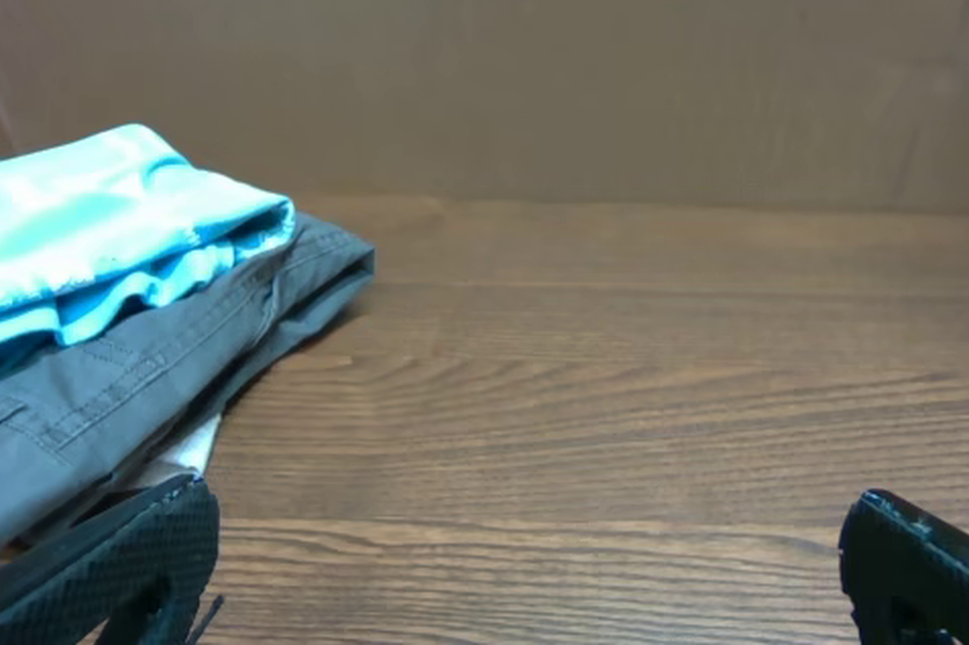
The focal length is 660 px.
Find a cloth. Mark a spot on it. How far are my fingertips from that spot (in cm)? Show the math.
Where the fingertips would meet: pixel (530, 515), depth ≈ 9.5 cm
Cloth: pixel (60, 428), depth ≈ 25.4 cm
Forward = object depth - fingertip depth = 25.4 - 9.5 = 15.9 cm
Right of the fingertips ≈ -18.4 cm
Down from the fingertips ≈ 2.3 cm
Distance = √(forward² + right² + down²) = √(15.9² + (-18.4)² + 2.3²) = 24.4 cm
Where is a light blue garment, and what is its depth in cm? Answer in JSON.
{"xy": [51, 235], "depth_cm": 31.6}
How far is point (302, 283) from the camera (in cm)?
38.5
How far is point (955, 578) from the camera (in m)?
0.071
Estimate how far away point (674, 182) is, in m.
0.609
